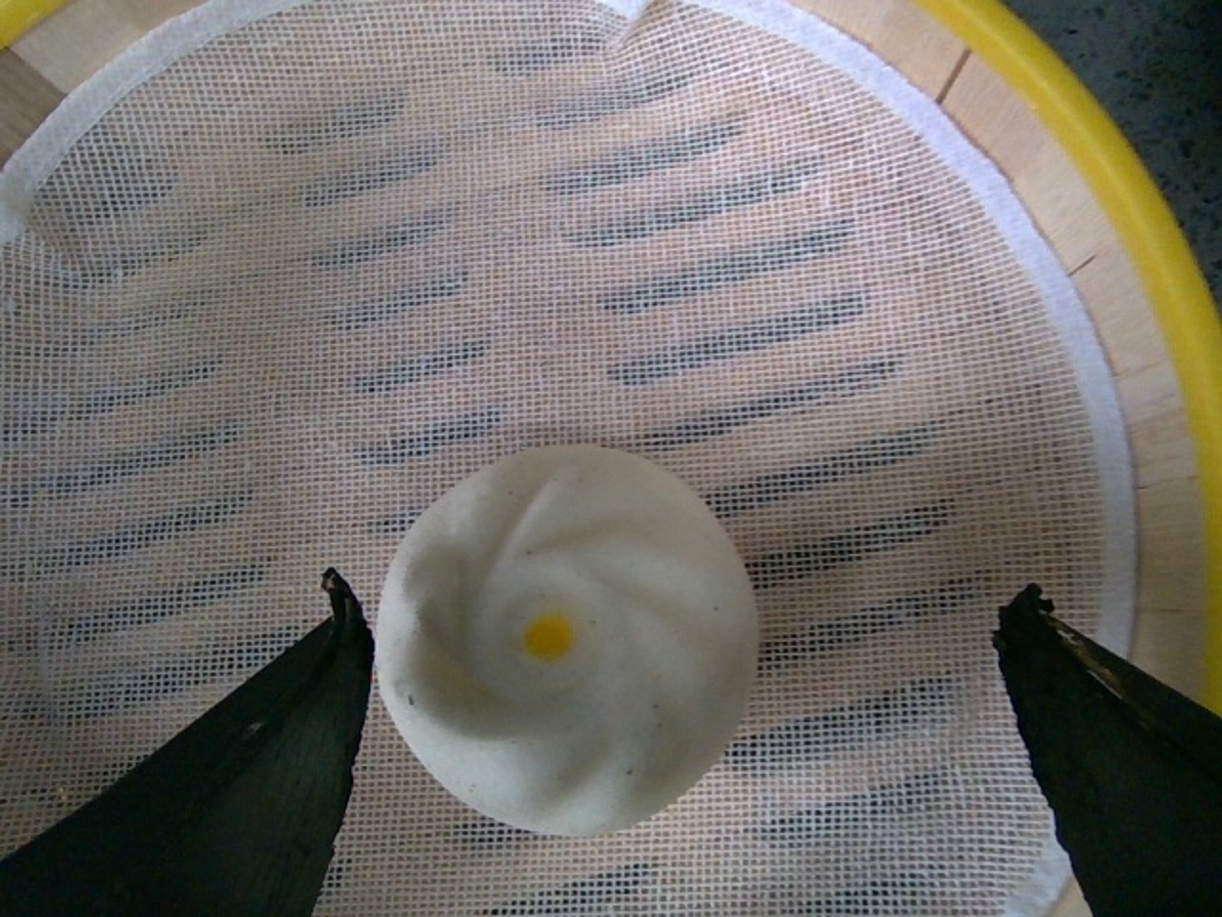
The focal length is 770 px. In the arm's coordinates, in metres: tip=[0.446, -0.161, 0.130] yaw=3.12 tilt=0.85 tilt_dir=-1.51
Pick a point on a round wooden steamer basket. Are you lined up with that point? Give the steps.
Round wooden steamer basket: at (965, 52)
Going straight down, the gripper lands at: (676, 631)
Gap right in the image ≈ 0.044 m
Gap up in the image ≈ 0.084 m
Image right, in the arm's axes = (cos(yaw), sin(yaw)) = (cos(3.12), sin(3.12)) = (-1.000, 0.022)
Image up, in the arm's axes = (-sin(yaw), cos(yaw)) = (-0.022, -1.000)
Move = gap right * image right + gap up * image up = 0.044 * (-1.000, 0.022) + 0.084 * (-0.022, -1.000) = (-0.046, -0.083) m
Goal = tip + move = (0.446, -0.161) + (-0.046, -0.083) = (0.400, -0.244) m
Distance to move = sqrt((-0.046)^2 + (-0.083)^2) = 0.095 m
Lined up (within 0.02 m)? 0.095 >= 0.02, so no
